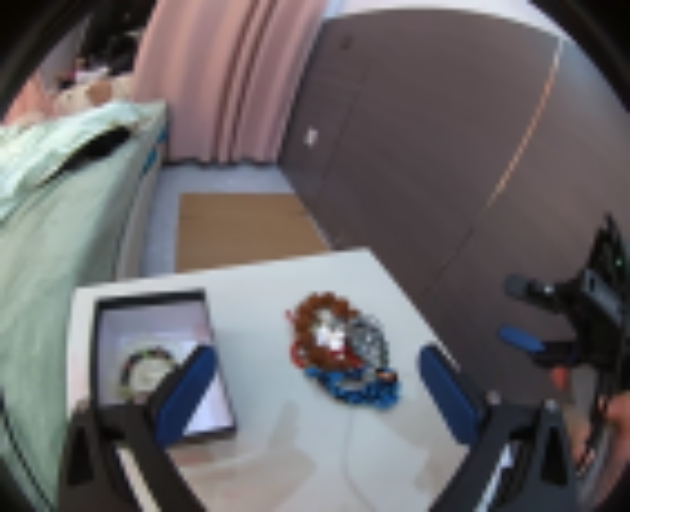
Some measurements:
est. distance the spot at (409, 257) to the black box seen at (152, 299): 730 millimetres
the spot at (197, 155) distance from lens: 1284 millimetres
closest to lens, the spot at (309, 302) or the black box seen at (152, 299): The black box seen at (152, 299)
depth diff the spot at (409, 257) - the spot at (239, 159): -682 millimetres
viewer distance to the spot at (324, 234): 1178 millimetres
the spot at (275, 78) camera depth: 1091 millimetres
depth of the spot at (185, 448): 136 millimetres
